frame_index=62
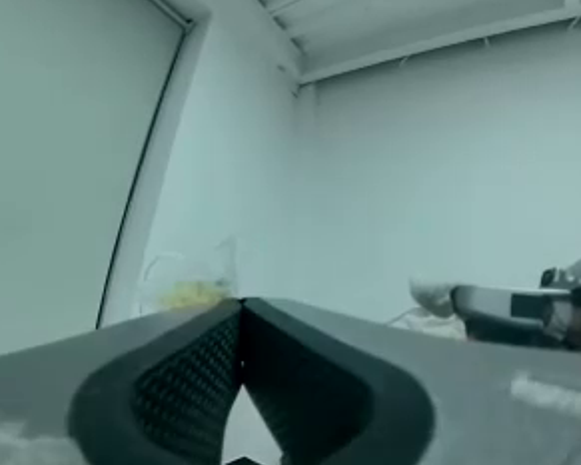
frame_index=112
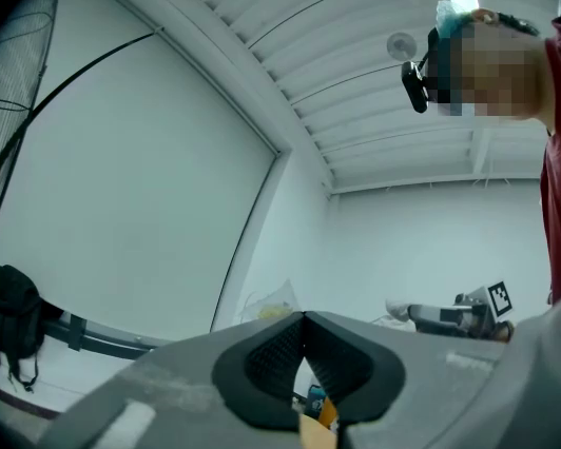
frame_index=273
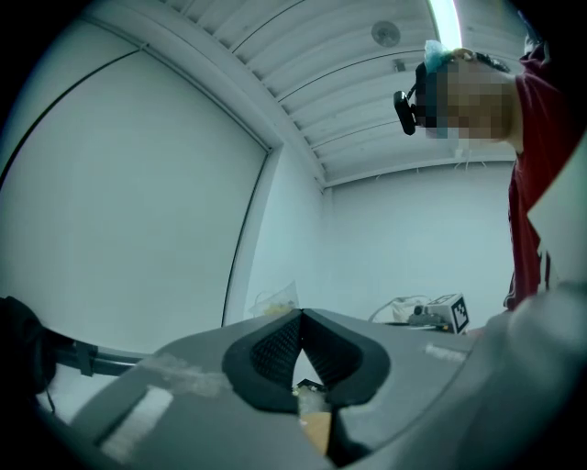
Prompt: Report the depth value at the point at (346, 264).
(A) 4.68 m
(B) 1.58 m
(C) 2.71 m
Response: (B)

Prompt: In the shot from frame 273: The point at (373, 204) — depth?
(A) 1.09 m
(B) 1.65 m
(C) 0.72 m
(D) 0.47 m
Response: (B)

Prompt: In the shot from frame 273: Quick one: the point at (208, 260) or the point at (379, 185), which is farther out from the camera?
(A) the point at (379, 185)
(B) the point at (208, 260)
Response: (A)

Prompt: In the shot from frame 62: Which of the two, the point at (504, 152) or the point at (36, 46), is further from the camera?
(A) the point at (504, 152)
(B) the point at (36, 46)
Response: (A)

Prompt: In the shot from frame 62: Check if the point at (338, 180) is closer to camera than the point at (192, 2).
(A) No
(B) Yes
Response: (A)

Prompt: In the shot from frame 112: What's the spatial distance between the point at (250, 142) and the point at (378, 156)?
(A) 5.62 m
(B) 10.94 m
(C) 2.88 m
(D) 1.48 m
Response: (D)

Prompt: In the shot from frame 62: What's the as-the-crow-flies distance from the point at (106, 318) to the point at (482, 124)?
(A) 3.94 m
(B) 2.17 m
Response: (B)

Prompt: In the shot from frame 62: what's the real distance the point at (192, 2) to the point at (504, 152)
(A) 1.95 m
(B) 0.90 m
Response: (A)

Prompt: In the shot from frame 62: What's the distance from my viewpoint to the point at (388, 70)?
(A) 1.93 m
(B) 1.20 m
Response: (A)

